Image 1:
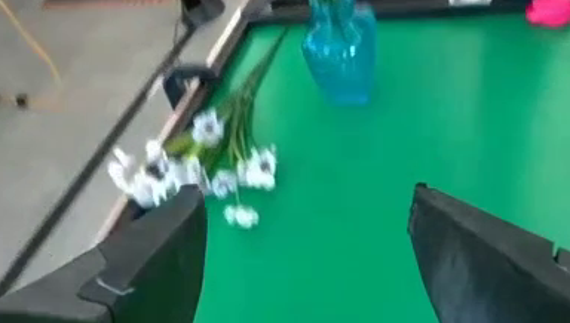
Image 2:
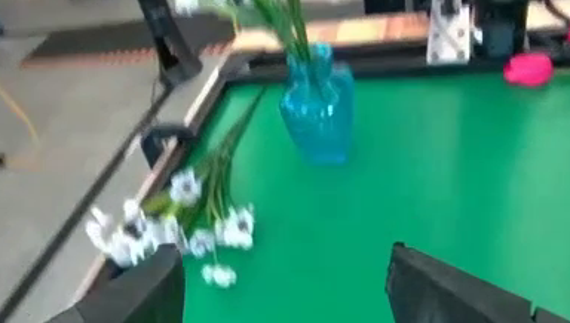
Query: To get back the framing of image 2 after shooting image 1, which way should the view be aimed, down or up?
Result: up
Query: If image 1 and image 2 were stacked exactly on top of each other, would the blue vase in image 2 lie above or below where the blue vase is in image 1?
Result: below
